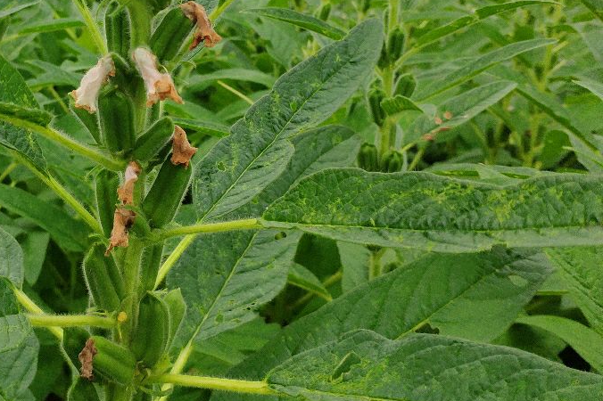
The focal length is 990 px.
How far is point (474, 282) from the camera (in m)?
0.35
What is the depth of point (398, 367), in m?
0.24
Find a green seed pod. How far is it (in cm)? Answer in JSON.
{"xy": [151, 330], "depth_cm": 28.2}
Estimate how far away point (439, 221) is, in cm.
24.1
